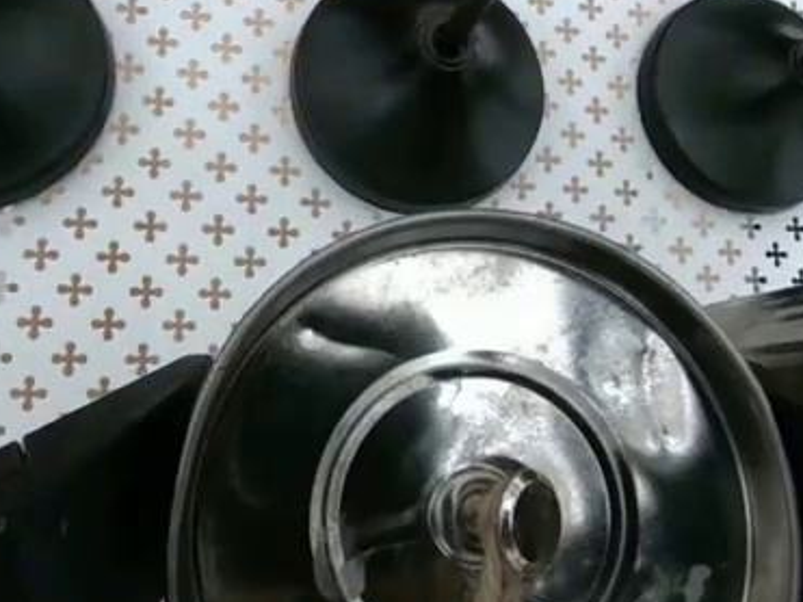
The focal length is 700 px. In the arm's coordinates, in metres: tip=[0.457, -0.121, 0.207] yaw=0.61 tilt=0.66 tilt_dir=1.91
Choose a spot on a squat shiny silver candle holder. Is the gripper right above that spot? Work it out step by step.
Squat shiny silver candle holder: at (483, 453)
Spot straight below the gripper: (452, 380)
Gap right in the picture: about -0.005 m (measured parallel to the ground, though from here the point appears right of the landing spot)
Gap up in the picture: about -0.011 m
Picture right, in the arm's axes = (cos(yaw), sin(yaw)) = (cos(0.61), sin(0.61)) = (0.820, 0.573)
Picture up, in the arm's axes = (-sin(yaw), cos(yaw)) = (-0.573, 0.820)
Move = gap right * picture right + gap up * picture up = -0.005 * (0.820, 0.573) + (-0.011) * (-0.573, 0.820) = (0.002, -0.012) m
New position = tip + move = (0.457, -0.121) + (0.002, -0.012) = (0.459, -0.133) m
Distance to move = sqrt(0.002^2 + (-0.012)^2) = 0.012 m
Lined up (within 0.02 m)? 0.012 < 0.02, so yes
